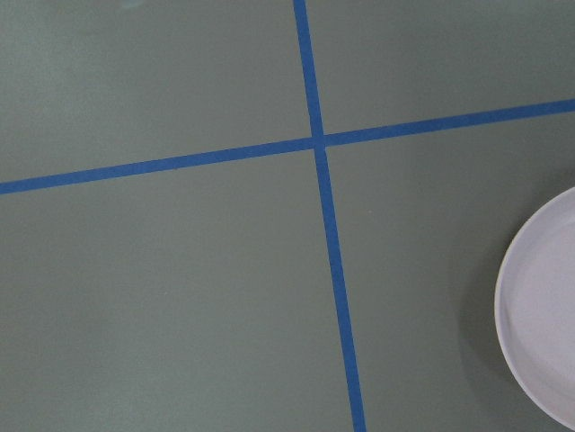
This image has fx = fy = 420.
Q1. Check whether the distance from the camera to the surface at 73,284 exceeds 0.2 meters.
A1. Yes

